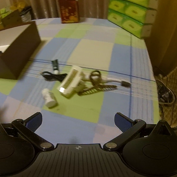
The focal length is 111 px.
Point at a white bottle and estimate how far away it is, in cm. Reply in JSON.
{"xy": [49, 97], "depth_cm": 27.4}
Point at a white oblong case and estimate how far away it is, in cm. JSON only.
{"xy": [71, 80], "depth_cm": 29.7}
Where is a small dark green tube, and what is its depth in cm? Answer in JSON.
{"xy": [55, 64], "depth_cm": 37.1}
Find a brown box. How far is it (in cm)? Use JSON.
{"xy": [9, 67], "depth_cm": 30.9}
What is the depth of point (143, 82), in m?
0.308
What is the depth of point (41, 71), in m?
0.372
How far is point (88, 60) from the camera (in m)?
0.383
